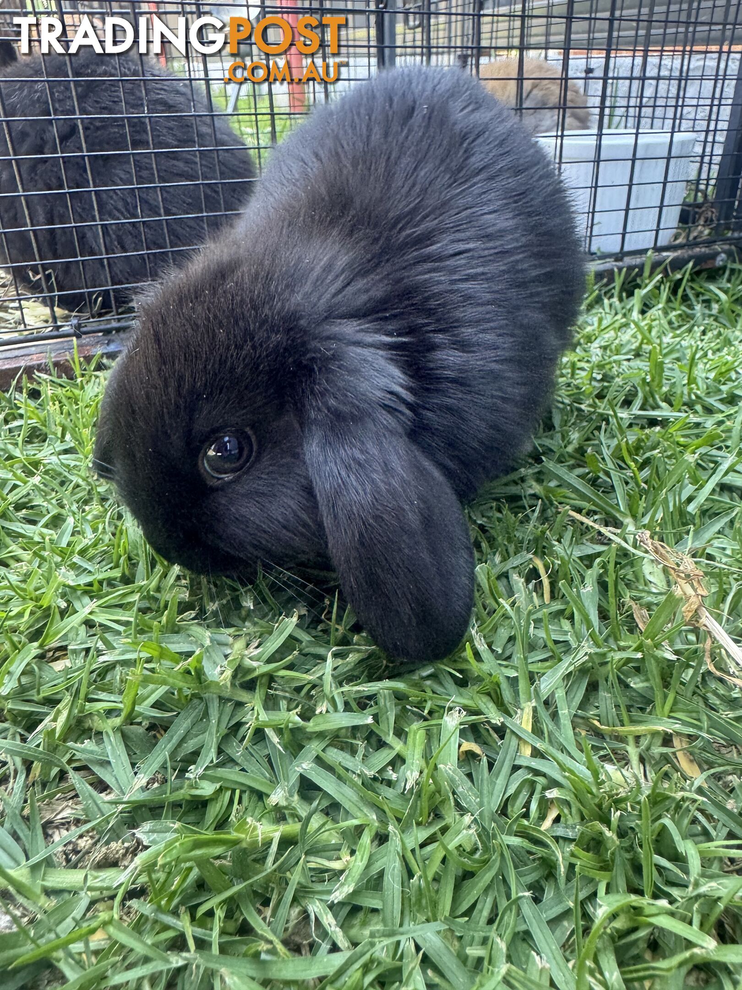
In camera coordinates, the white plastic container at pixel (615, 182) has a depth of 145.8 cm.
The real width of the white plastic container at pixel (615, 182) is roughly 25.0 cm.
